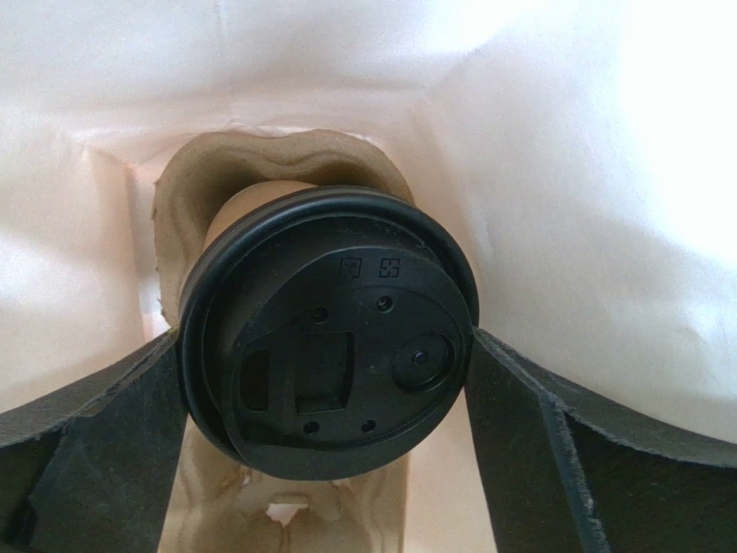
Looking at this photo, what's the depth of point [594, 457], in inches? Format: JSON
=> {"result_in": 3.0}
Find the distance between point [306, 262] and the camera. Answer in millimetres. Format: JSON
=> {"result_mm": 117}
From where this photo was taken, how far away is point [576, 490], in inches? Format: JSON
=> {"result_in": 3.3}
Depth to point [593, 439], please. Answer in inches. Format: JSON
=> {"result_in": 3.1}
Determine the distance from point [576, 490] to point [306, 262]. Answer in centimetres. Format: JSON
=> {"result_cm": 7.0}
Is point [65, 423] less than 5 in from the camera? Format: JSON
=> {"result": true}
